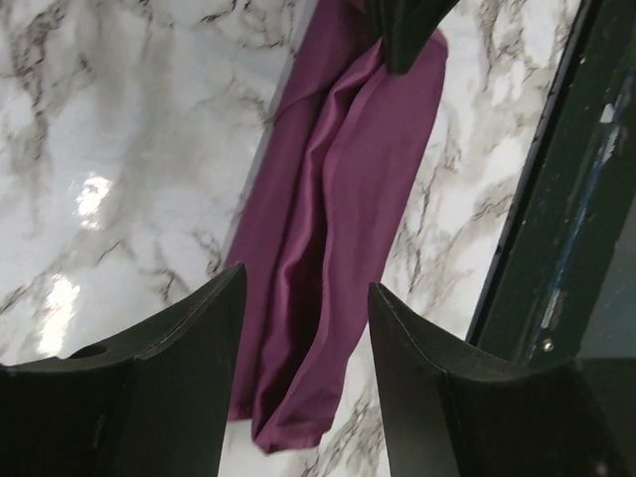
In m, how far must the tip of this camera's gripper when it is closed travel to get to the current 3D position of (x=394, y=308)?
0.05

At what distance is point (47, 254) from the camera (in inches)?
7.14

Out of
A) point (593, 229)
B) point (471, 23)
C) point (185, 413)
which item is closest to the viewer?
point (185, 413)

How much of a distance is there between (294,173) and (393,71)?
72 mm

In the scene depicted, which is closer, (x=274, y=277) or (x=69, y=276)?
(x=69, y=276)

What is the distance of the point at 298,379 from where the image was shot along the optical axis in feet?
0.71

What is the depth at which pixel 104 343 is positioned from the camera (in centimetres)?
8.7

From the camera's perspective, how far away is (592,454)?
0.03m

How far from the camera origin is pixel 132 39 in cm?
18.2

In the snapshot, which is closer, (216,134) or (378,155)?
(216,134)

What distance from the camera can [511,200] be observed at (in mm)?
298

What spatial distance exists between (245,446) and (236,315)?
5.83 inches

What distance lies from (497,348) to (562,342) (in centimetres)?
7.9

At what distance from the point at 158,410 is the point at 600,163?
38.8 cm

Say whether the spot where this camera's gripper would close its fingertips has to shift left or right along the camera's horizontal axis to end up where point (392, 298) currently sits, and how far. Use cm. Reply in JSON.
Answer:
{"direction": "right", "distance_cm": 2.9}

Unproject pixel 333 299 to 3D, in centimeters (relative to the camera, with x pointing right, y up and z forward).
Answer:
(0.7, -3.2, 22.0)

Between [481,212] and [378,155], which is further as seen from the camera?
[481,212]

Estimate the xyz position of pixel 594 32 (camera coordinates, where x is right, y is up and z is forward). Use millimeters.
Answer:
(218, 168, 307)

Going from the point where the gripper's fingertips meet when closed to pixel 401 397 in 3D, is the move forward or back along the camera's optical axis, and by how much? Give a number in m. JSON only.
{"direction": "back", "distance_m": 0.063}

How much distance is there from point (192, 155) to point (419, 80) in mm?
136

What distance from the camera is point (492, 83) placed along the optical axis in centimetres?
27.3

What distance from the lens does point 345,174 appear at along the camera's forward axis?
215 mm

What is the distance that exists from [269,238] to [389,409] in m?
0.13

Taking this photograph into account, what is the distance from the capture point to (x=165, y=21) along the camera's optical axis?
186 mm

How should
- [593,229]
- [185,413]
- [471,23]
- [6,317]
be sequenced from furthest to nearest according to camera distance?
1. [593,229]
2. [471,23]
3. [6,317]
4. [185,413]

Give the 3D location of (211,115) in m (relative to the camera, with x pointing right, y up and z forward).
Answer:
(-0.057, 0.066, 0.201)

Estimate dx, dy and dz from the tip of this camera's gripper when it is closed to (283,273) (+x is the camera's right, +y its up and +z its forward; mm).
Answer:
(-14, 2, 69)
